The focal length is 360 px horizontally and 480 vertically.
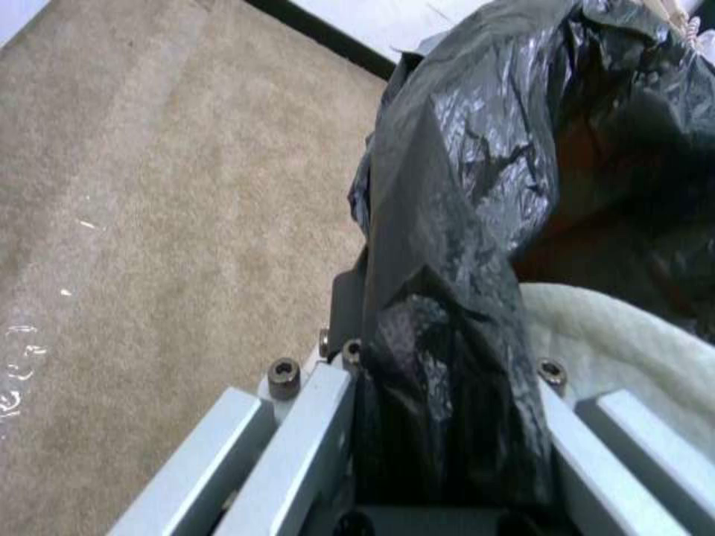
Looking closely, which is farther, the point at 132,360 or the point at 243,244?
the point at 243,244

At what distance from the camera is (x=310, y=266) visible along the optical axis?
59.5cm

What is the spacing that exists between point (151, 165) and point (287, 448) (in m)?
0.58

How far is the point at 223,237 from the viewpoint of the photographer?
54.2 centimetres

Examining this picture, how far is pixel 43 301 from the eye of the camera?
0.39 metres

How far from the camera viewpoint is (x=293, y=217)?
633mm

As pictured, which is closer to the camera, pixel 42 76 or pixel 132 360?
pixel 132 360

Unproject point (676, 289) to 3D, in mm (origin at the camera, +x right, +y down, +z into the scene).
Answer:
(156, 8, 176)

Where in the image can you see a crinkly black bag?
(462, 224)

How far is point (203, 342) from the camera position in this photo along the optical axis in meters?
0.45

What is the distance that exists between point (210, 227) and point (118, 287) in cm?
14.1

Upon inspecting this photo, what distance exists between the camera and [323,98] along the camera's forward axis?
88.9 cm

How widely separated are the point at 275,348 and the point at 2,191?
1.159ft

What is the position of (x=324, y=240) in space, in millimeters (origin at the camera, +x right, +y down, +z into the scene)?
(-59, -34, 642)

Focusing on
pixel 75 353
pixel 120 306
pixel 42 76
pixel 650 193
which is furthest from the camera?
pixel 42 76

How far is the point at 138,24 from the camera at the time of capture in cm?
70.6

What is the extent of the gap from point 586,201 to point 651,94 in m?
0.04

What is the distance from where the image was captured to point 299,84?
0.87m
